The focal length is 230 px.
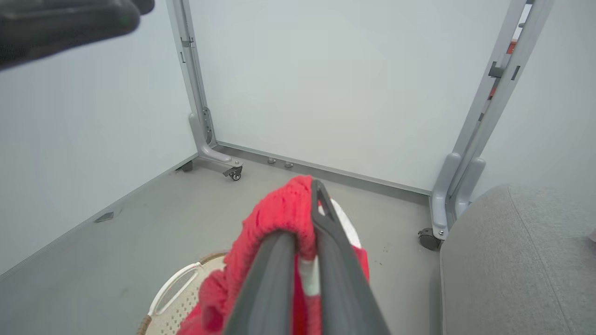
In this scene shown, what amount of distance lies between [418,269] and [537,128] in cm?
48.8

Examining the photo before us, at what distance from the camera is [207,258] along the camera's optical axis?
0.470 metres

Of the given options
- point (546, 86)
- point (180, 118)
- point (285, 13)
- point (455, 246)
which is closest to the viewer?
point (455, 246)

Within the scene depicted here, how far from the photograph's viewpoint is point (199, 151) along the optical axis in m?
0.959

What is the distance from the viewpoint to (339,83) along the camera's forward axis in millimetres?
729

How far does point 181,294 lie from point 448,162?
782 mm

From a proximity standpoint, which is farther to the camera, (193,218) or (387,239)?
(193,218)

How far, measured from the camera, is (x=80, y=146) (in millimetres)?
581

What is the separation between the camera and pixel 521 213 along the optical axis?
34.3 centimetres

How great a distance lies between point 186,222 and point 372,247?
0.599 metres

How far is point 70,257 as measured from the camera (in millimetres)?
636

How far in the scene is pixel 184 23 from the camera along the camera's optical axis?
0.786m

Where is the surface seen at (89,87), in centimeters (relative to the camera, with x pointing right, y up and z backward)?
(-53.4, 20.5, -56.8)

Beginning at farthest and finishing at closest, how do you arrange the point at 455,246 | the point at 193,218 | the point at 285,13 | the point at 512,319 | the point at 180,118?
the point at 180,118 → the point at 193,218 → the point at 285,13 → the point at 455,246 → the point at 512,319

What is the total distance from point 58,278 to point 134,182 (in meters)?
0.314

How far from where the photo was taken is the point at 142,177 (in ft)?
2.506

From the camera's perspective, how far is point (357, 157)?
83.0cm

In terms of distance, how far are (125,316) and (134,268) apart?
133mm

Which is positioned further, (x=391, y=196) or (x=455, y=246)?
(x=391, y=196)

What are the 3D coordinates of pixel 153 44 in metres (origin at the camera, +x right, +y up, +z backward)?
(-0.442, 0.378, -0.688)

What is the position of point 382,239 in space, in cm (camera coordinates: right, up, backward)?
(26.3, -22.4, -69.8)

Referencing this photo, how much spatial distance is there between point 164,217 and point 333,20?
2.710 feet
